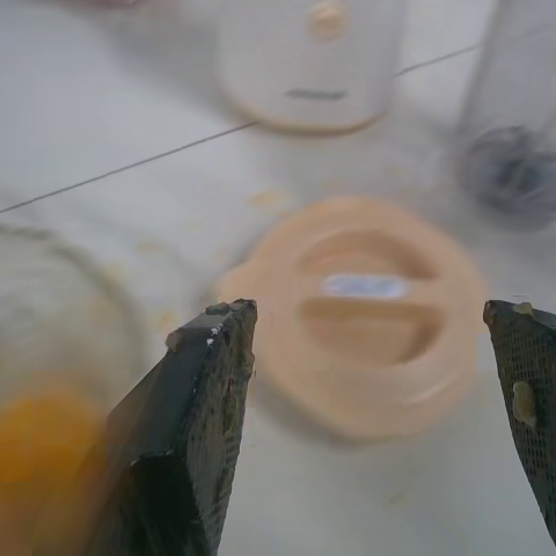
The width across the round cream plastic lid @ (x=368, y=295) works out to 123 millimetres.
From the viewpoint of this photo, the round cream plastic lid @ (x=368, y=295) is 218 millimetres away.
